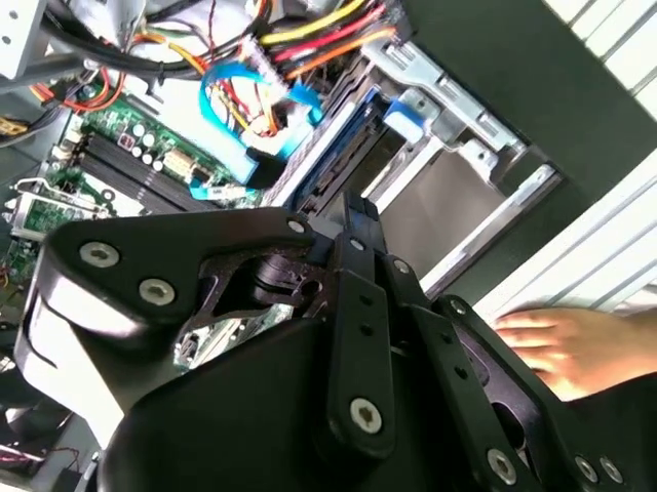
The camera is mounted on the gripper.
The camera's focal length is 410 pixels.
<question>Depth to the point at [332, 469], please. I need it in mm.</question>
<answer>62</answer>
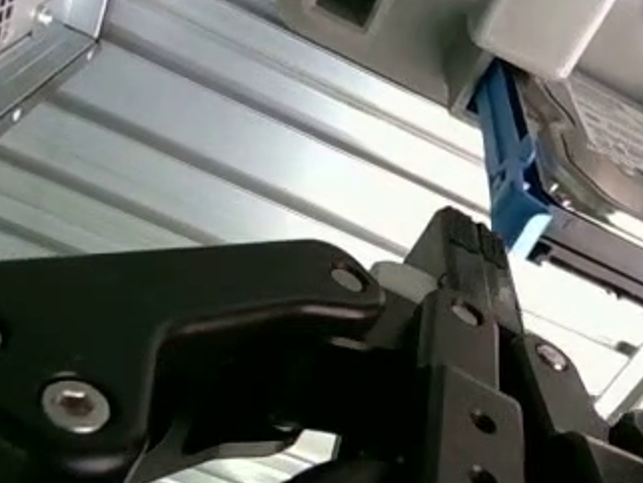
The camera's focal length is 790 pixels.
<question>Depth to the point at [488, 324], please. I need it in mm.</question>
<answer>124</answer>
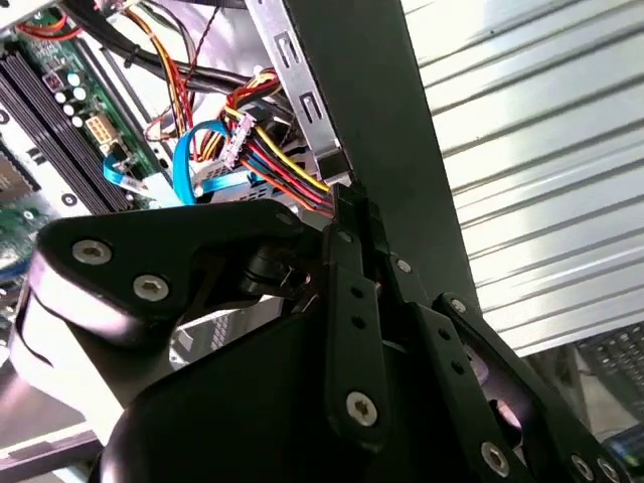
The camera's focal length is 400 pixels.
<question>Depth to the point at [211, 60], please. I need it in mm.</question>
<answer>290</answer>
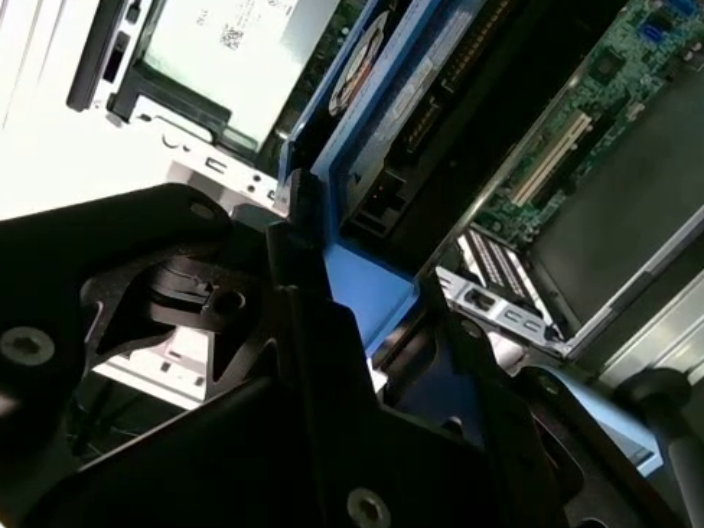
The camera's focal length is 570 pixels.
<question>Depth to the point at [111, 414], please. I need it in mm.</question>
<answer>1395</answer>
